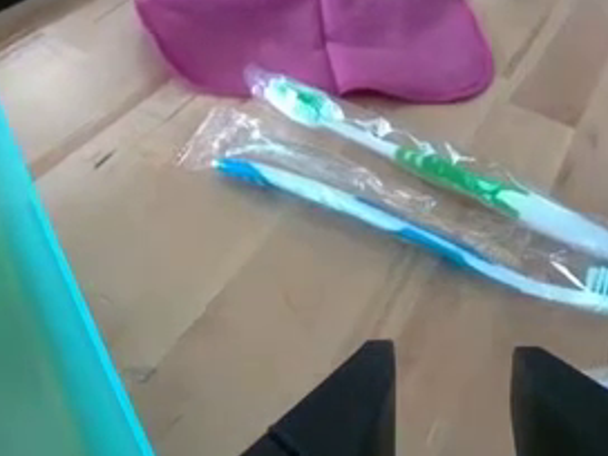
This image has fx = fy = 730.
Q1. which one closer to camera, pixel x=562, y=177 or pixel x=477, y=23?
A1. pixel x=562, y=177

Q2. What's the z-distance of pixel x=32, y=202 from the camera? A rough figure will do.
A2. 187 millimetres

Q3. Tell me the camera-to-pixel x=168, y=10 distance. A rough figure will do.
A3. 361 millimetres

